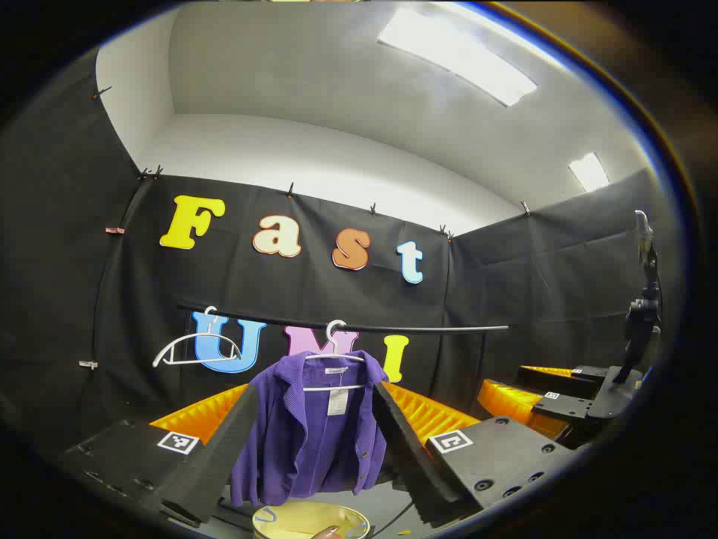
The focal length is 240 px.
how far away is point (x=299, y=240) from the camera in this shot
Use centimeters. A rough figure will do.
Looks like 114 cm.

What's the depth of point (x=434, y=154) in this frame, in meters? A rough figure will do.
Estimated at 2.30 m.

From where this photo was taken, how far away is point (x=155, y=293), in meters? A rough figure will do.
Depth: 0.77 m.

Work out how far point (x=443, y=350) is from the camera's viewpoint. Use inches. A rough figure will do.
Depth: 47 in.

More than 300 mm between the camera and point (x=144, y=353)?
yes

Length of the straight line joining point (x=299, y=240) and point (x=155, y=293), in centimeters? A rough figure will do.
Approximately 76 cm.

